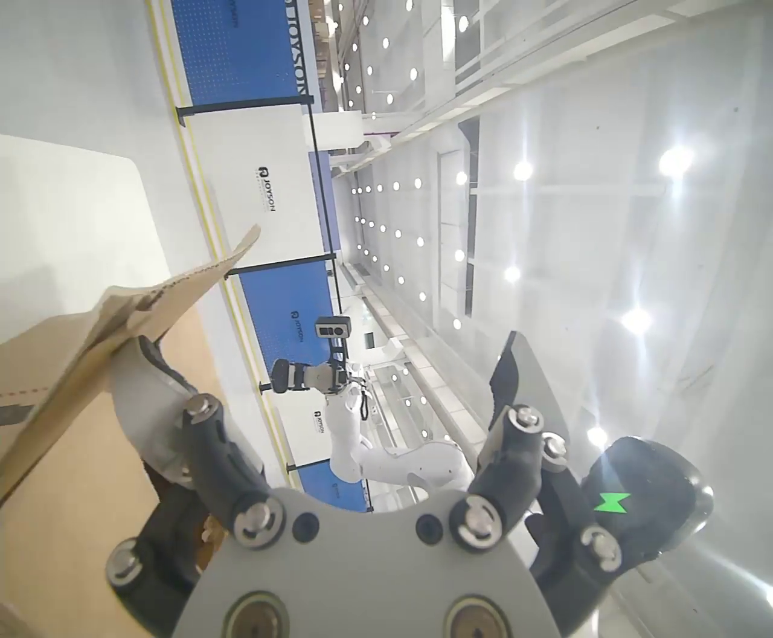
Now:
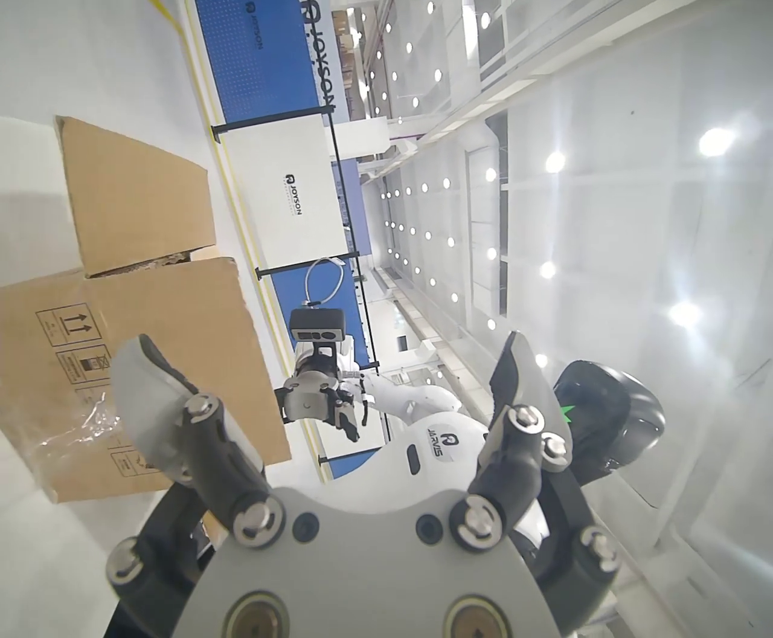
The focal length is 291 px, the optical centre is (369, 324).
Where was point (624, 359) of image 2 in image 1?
[579, 360]
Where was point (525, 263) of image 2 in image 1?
[491, 266]
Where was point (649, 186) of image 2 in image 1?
[611, 201]
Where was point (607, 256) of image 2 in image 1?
[568, 264]
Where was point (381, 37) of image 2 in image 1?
[357, 30]
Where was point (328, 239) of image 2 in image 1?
[302, 239]
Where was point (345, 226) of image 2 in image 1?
[322, 224]
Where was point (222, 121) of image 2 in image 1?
[189, 102]
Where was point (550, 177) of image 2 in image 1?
[518, 184]
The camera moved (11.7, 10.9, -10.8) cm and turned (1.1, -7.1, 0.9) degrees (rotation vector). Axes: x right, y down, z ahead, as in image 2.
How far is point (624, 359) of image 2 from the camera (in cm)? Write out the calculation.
In image 1: (579, 360)
Lens distortion: too large to triangulate
Depth ≈ 459.1 cm
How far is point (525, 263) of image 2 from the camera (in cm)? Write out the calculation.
In image 1: (491, 266)
Lens distortion: small
With the camera's turn undone = (491, 266) rotated by (-1.1, 7.1, -0.9) degrees = (534, 266)
Shift in x = 534 − 525 = 9 px, too small to triangulate
Depth ≈ 601.6 cm
